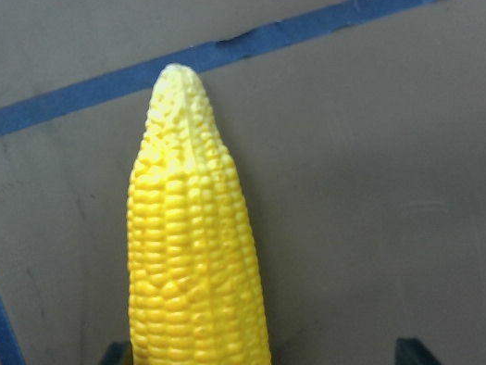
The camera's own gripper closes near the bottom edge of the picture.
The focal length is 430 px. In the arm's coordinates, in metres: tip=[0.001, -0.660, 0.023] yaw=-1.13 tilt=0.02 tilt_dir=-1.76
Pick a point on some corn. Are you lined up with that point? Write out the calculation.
Corn: at (199, 333)
Going straight down, the gripper lands at: (260, 349)
Error right in the picture ≈ -0.022 m
Error up in the picture ≈ 0.017 m
Picture right, in the arm's axes = (cos(yaw), sin(yaw)) = (cos(-1.13), sin(-1.13)) = (0.427, -0.904)
Picture up, in the arm's axes = (-sin(yaw), cos(yaw)) = (0.904, 0.427)
Move = error right × picture right + error up × picture up = -0.022 × (0.427, -0.904) + 0.017 × (0.904, 0.427) = (0.006, 0.027) m
Goal = tip + move = (0.001, -0.660) + (0.006, 0.027) = (0.007, -0.633) m
Distance to move = √(0.006² + 0.027²) = 0.028 m
Lined up (within 0.02 m)? 0.028 ≥ 0.02, so no
